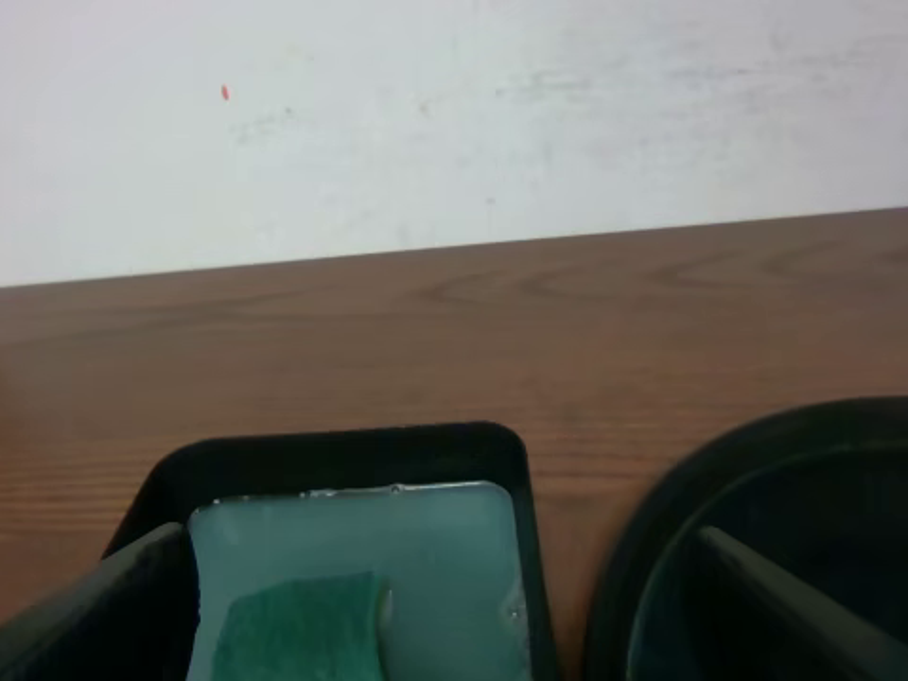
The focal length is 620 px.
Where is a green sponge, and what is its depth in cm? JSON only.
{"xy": [297, 632], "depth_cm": 23.7}
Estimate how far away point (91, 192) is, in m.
0.589
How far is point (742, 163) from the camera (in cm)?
56.8
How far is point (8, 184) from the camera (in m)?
0.586
